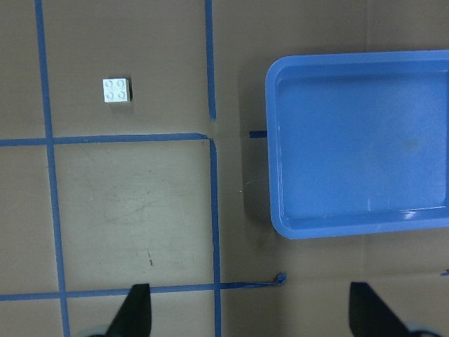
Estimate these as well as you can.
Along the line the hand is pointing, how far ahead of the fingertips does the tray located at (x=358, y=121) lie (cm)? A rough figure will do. 36 centimeters
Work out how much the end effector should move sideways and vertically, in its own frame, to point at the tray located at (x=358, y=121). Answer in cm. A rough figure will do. 19 centimeters right / 9 centimeters up
